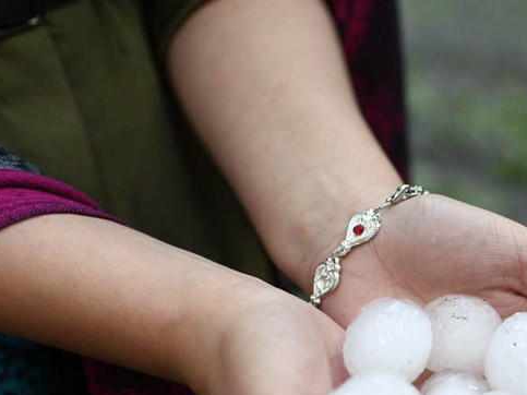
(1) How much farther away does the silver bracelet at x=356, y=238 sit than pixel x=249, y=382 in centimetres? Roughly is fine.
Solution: By about 10 centimetres.
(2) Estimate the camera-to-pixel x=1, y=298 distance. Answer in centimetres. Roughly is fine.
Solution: About 45 centimetres.
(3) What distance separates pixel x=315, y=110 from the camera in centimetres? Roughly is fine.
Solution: It's about 54 centimetres away.
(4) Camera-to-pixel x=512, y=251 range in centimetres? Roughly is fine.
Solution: 50 centimetres or so.
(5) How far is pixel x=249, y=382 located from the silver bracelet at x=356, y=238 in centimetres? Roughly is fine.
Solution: ~12 centimetres
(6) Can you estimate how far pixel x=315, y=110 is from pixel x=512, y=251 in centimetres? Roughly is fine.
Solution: Around 10 centimetres, point to point.
